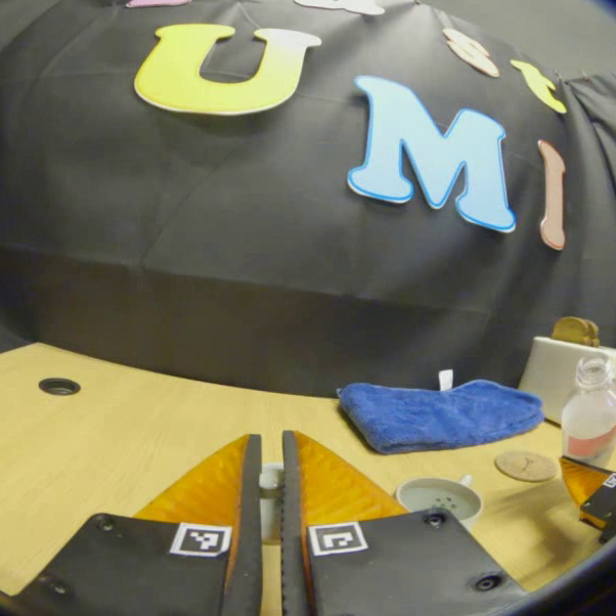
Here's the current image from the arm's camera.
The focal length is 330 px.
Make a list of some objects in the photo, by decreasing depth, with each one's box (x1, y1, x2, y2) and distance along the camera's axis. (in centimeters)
- blue letter M: [348, 76, 516, 232]; 53.1 cm
- yellow letter U: [134, 24, 321, 116]; 47.1 cm
- blue towel: [338, 380, 542, 454]; 36.4 cm

